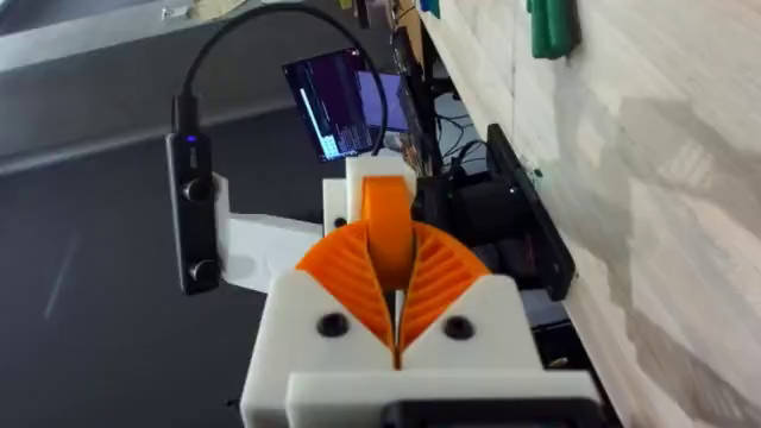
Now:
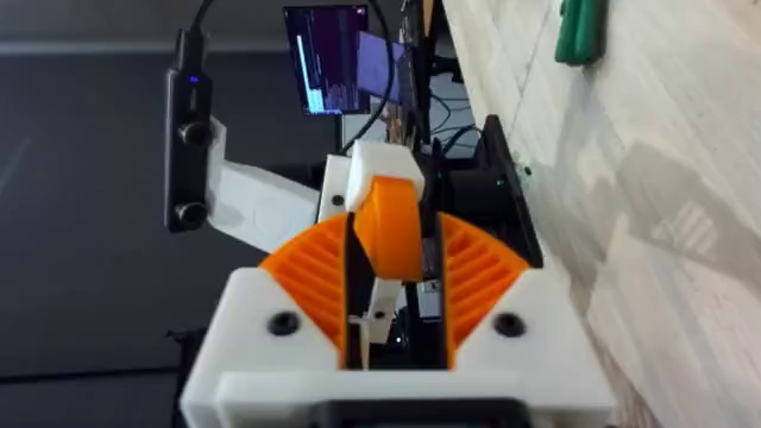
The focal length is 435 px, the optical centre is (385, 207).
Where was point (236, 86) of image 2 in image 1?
[253, 148]
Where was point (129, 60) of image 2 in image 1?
[151, 145]
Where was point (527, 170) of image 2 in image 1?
[537, 172]
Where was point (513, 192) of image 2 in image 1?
[528, 197]
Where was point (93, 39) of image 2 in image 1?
[117, 133]
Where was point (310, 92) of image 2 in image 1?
[323, 139]
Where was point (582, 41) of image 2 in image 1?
[555, 33]
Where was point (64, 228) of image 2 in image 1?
[117, 315]
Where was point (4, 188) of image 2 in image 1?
[58, 287]
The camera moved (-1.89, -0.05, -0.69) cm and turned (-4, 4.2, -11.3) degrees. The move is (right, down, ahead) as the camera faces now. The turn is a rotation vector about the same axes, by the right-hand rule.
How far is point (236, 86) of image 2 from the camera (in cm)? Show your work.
In image 1: (253, 148)
Lens distortion: small
Corrected for the turn = (253, 148) rotated by (4, -4.2, 11.3) degrees = (233, 86)
Shift in x = 233 − 236 = -3 px, too small to triangulate
Estimated depth ≈ 343.9 cm
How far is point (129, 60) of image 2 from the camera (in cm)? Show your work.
In image 1: (151, 145)
Lens distortion: small
Corrected for the turn = (151, 145) rotated by (4, -4.2, 11.3) degrees = (125, 60)
Shift in x = 125 − 129 = -4 px, too small to triangulate
Estimated depth ≈ 346.7 cm
